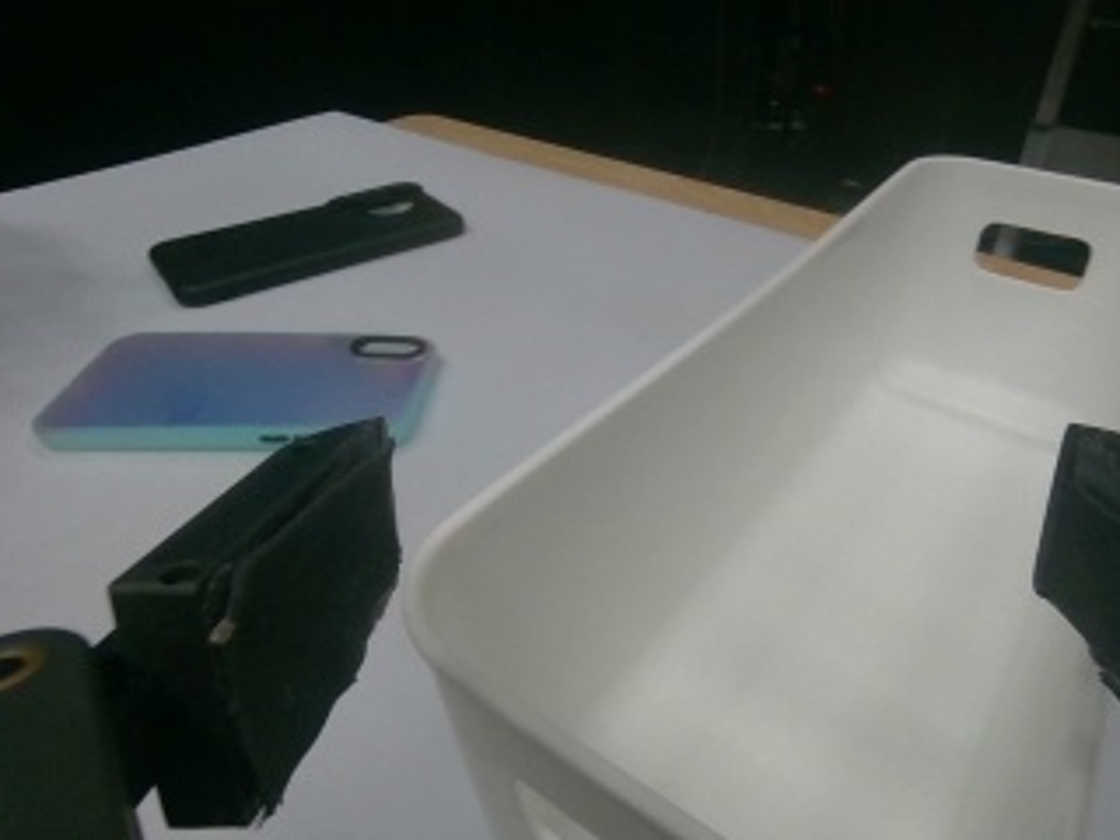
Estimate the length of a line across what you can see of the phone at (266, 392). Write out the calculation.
Real span ≈ 15.2 cm
Edge pixels: (61, 392), (425, 392)
Span in pixels = 425 − 61 = 364 px
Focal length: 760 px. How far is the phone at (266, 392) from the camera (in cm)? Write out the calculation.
Depth = focal length × real span / span in pixels = 760 × 15.2 / 364 = 31.7 cm
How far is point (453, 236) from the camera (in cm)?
45.9
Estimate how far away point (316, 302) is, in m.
0.39
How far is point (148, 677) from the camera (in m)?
0.06
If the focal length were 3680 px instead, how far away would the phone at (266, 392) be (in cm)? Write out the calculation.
Depth = focal length × real span / span in pixels = 3680 × 15.2 / 364 = 153.7 cm
